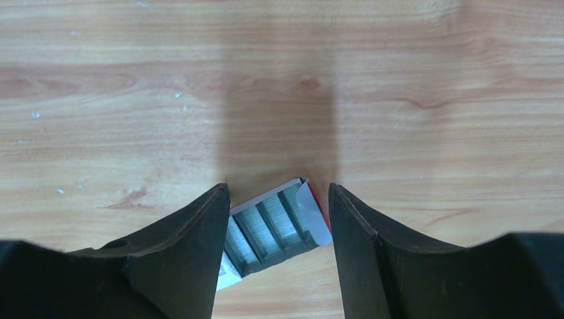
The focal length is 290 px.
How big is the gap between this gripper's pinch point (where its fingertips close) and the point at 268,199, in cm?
0.6

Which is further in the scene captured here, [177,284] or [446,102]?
[446,102]

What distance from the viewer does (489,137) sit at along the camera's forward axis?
14.9 centimetres

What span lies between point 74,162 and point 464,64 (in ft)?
0.66

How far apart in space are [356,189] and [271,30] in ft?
0.30

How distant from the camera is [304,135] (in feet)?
0.47

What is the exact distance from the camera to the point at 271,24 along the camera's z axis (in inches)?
5.05

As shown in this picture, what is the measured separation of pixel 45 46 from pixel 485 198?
236 mm

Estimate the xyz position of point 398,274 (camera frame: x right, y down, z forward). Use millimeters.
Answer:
(25, 25, 60)

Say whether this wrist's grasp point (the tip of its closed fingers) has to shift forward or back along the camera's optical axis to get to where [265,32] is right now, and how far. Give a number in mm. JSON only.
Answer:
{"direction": "back", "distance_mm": 20}

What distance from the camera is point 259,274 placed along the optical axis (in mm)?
171

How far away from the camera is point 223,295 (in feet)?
0.57

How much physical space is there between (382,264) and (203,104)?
10.6 cm

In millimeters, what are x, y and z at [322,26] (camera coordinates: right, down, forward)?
(20, -60, 129)

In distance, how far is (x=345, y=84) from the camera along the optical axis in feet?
0.45

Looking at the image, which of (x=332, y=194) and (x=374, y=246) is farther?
(x=332, y=194)

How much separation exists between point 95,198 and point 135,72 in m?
0.07

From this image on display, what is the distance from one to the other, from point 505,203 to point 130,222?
0.21 meters

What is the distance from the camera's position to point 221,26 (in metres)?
0.13

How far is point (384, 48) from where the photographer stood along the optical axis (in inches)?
5.25

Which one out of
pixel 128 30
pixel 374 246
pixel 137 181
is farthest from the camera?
pixel 137 181

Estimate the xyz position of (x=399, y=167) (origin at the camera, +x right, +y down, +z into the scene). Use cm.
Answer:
(6.4, 0.5, 15.2)

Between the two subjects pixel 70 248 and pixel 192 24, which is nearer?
pixel 192 24

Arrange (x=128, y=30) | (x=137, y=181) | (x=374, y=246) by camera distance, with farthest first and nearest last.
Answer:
(x=137, y=181) > (x=128, y=30) > (x=374, y=246)

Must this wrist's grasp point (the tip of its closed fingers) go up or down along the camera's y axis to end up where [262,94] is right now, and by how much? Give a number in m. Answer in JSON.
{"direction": "up", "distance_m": 0.048}

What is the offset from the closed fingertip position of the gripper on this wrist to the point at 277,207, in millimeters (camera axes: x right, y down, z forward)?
(5, 9, 5)

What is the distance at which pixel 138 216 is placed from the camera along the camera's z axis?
0.15m
